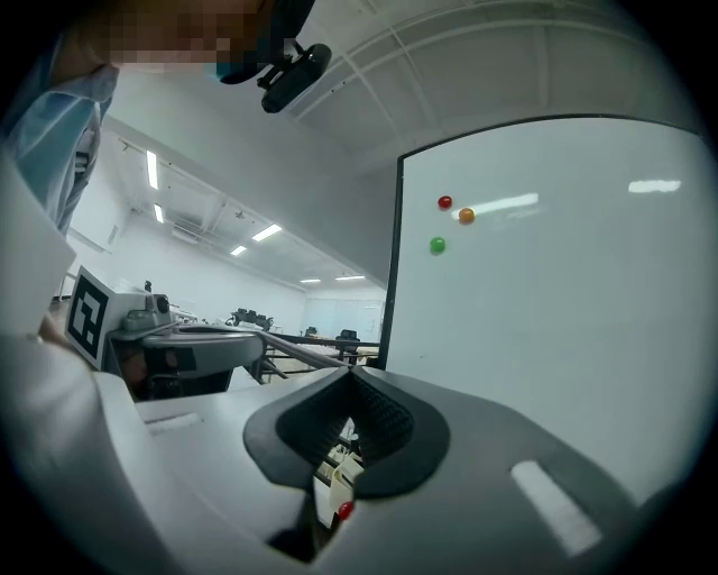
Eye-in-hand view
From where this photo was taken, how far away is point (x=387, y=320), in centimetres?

Approx. 32.4 cm.

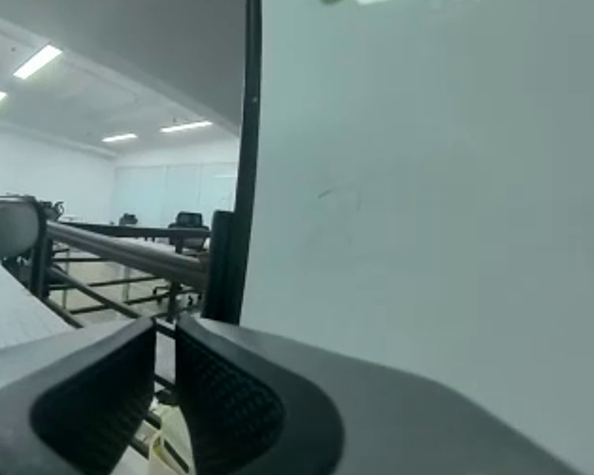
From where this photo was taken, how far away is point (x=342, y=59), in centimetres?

Approx. 23.6 cm.

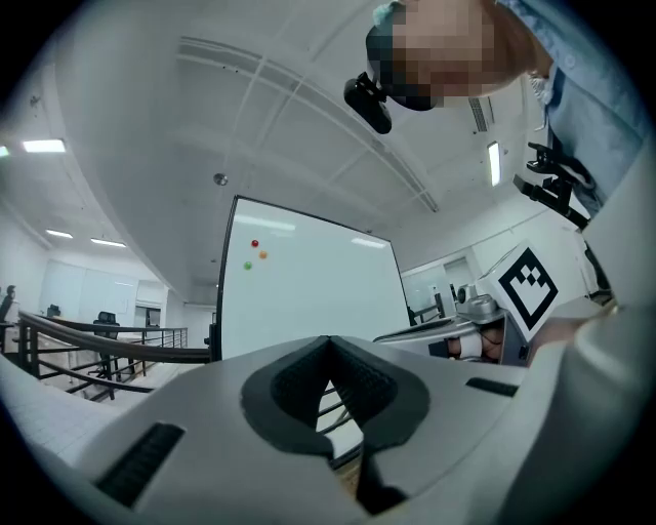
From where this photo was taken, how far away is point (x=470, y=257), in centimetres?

Approx. 383.5 cm.

